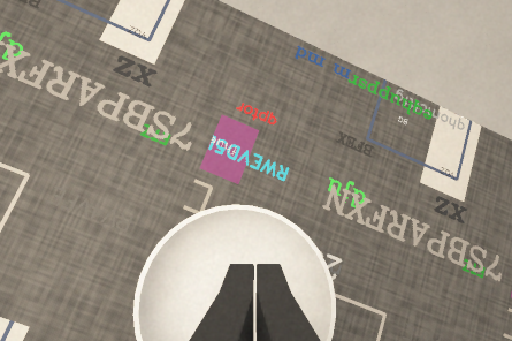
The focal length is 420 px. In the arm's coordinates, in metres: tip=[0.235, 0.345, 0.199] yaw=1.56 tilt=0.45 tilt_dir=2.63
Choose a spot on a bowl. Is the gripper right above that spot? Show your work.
Bowl: at (199, 277)
Where the gripper would land: (209, 281)
Gap right in the picture: about -0.007 m
Gap up in the picture: about 0.003 m
Picture right, in the arm's axes = (cos(yaw), sin(yaw)) = (cos(1.56), sin(1.56)) = (0.011, 1.000)
Picture up, in the arm's axes = (-sin(yaw), cos(yaw)) = (-1.000, 0.011)
Move = gap right * picture right + gap up * picture up = -0.007 * (0.011, 1.000) + 0.003 * (-1.000, 0.011) = (-0.003, -0.007) m
Goal = tip + move = (0.235, 0.345) + (-0.003, -0.007) = (0.232, 0.338) m
Distance to move = sqrt((-0.003)^2 + (-0.007)^2) = 0.008 m
Lined up (within 0.02 m)? 0.008 < 0.02, so yes
